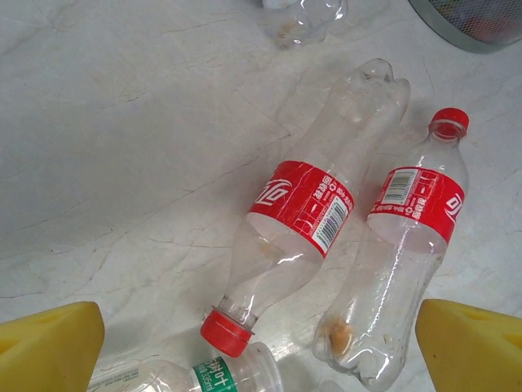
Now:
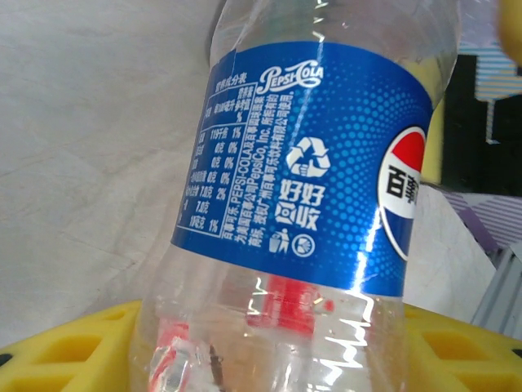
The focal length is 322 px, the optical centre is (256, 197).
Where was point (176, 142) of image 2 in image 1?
[342, 29]
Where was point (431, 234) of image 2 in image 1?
out of view
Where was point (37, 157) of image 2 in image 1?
[223, 15]
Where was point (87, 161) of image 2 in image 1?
[262, 29]
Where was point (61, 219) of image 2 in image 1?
[236, 78]
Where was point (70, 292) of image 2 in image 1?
[237, 144]
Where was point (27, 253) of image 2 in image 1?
[208, 101]
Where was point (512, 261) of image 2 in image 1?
out of view
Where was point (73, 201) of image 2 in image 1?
[247, 64]
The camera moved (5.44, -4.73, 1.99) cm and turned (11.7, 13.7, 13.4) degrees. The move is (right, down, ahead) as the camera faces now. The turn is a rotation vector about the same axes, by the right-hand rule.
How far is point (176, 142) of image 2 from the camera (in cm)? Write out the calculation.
Match in image 1: (342, 29)
Lens distortion: small
Without the rotation = (342, 29) rotated by (-11.7, -13.7, -13.4) degrees = (230, 103)
Disparity in x = 230 - 176 = 54 px
Pixels from centre = 230 - 256 = -26 px
Depth = (focal length * move right - pixels from centre * move ahead) / disparity = (322 * 5.44 - (-26) * 1.99) / 54 = (1751.68 - (-51.74)) / 54 = 1803.42 / 54 = 33.4 cm
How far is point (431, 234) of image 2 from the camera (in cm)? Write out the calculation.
Match in image 1: out of view, so can't triangulate
Depth ~ 46.6 cm
